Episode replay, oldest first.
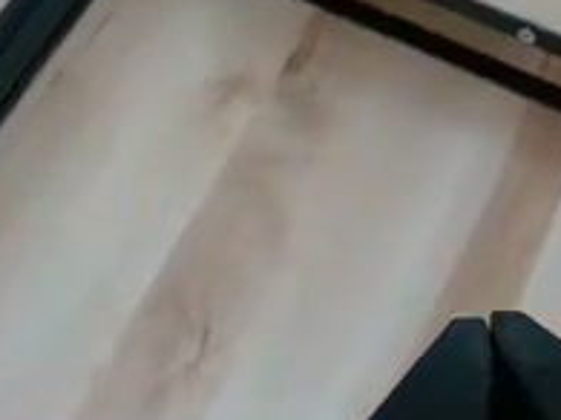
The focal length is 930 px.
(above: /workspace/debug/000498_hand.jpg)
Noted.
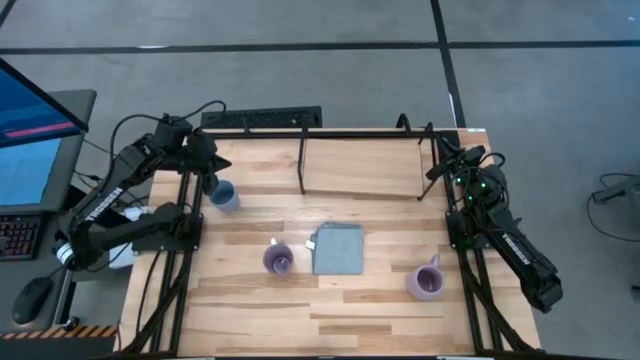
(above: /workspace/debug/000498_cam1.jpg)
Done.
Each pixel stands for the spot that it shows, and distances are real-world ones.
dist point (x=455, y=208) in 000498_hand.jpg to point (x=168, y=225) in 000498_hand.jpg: 4.5 in
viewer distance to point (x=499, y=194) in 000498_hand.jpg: 14.4 in
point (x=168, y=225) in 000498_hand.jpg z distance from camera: 14.8 in
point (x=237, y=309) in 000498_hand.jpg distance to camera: 14.1 in
